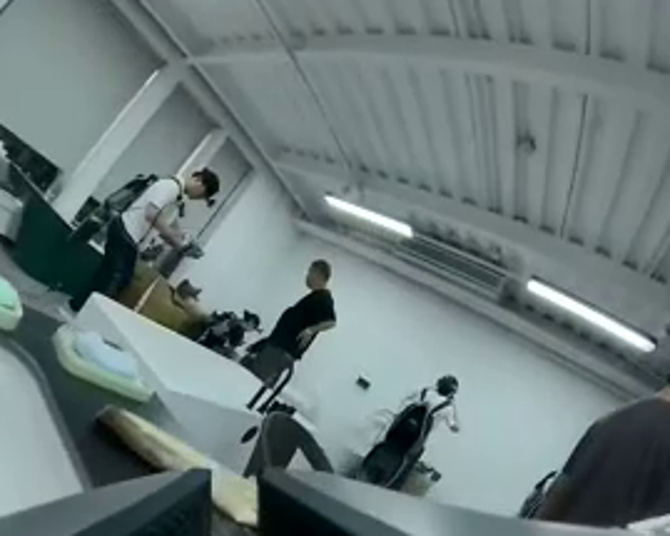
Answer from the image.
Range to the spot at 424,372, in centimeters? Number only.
430.8

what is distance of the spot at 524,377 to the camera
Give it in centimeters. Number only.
396.5

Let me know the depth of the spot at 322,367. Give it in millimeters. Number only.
4716

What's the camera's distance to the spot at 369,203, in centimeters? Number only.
440.8

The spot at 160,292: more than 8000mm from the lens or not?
Nope

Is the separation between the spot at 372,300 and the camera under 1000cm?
Yep

